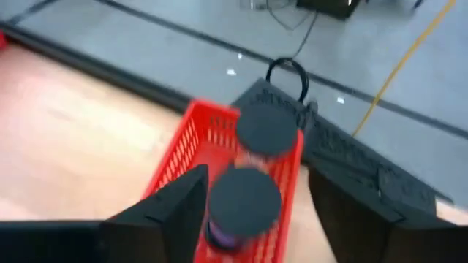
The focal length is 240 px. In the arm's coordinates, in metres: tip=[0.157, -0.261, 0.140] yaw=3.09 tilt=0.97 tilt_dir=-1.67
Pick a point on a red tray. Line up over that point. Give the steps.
Red tray: at (219, 153)
Spot straight below the gripper: (247, 202)
Offset right in the picture ~ -0.018 m
Offset up in the picture ~ 0.084 m
Picture right, in the arm's axes = (cos(yaw), sin(yaw)) = (cos(3.09), sin(3.09)) = (-0.999, 0.052)
Picture up, in the arm's axes = (-sin(yaw), cos(yaw)) = (-0.052, -0.999)
Move = offset right * picture right + offset up * picture up = -0.018 * (-0.999, 0.052) + 0.084 * (-0.052, -0.999) = (0.014, -0.085) m
Target = tip + move = (0.157, -0.261) + (0.014, -0.085) = (0.171, -0.346) m
Distance to move = sqrt(0.014**2 + (-0.085)**2) = 0.086 m
Lined up to begin with (within 0.02 m)? 0.086 >= 0.02, so no
